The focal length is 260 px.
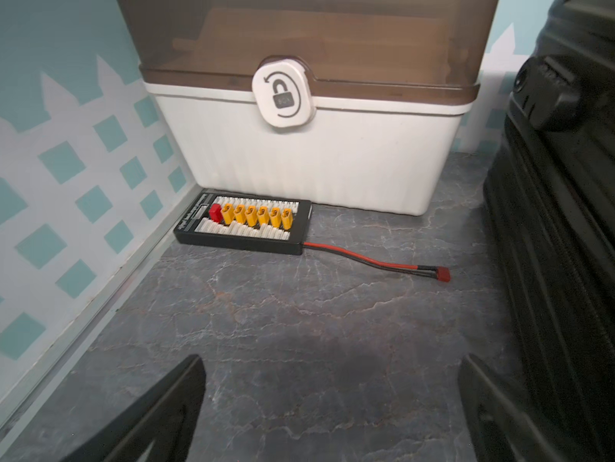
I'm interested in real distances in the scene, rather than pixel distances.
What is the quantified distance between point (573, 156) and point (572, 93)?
3.6cm

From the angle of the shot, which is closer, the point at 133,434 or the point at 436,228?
the point at 133,434

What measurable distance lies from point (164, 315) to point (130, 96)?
0.843ft

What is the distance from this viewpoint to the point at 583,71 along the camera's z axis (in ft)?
0.477

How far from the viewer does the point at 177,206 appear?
392 millimetres

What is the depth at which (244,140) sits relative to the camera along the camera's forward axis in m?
0.280

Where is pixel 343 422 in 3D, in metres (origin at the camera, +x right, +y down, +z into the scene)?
(0.026, 0.122, 0.177)

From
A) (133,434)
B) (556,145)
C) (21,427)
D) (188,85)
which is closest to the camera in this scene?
(133,434)

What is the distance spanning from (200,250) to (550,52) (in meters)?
0.354

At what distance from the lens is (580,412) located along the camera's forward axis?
0.415 feet

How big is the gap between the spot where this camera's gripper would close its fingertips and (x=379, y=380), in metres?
0.120

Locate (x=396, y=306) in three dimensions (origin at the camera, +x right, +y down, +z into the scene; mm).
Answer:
(81, 64, 228)

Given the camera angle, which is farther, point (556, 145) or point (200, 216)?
point (200, 216)

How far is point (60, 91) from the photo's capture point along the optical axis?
0.262 meters

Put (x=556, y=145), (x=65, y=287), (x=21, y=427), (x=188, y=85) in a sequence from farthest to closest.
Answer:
(x=65, y=287)
(x=188, y=85)
(x=21, y=427)
(x=556, y=145)

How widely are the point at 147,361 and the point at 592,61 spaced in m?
0.360

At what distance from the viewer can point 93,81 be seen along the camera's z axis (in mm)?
289

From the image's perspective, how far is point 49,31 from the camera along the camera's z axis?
0.817 ft

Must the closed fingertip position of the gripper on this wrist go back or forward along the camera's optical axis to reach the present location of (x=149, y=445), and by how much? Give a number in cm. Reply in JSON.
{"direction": "back", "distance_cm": 1.7}

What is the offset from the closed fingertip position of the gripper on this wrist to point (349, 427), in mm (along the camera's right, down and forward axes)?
(21, 75, 78)

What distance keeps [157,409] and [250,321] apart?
15.6 centimetres

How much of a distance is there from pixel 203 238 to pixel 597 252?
0.307 m

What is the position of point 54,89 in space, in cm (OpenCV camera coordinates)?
(-23.4, -12.3, 25.7)

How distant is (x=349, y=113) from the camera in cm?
22.5

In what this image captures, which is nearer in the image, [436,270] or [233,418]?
[233,418]

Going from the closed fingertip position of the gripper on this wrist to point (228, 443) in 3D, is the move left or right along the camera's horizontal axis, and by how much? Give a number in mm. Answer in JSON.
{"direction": "left", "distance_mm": 59}

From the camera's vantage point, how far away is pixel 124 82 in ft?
1.053
